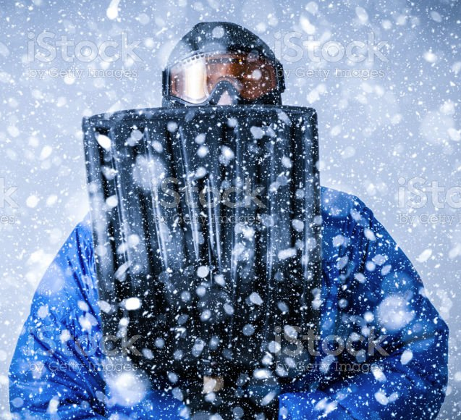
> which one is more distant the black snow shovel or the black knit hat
The black knit hat.
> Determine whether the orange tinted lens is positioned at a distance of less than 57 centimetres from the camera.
No.
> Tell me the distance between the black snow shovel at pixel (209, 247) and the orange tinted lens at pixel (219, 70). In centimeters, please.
32.0 centimetres.
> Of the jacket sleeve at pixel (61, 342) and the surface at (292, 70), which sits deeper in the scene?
The surface at (292, 70).
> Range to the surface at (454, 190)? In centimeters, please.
120.0 centimetres.
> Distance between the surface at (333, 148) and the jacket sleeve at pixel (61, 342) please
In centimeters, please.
61.0 centimetres.
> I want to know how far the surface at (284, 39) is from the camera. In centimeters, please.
113.5 centimetres.
